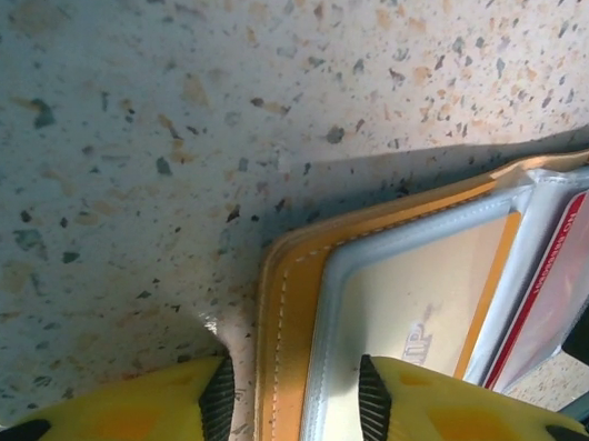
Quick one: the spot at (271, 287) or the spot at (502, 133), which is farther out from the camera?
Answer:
the spot at (502, 133)
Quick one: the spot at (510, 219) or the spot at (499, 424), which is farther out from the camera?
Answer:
the spot at (510, 219)
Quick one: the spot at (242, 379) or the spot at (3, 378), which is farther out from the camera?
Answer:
the spot at (242, 379)
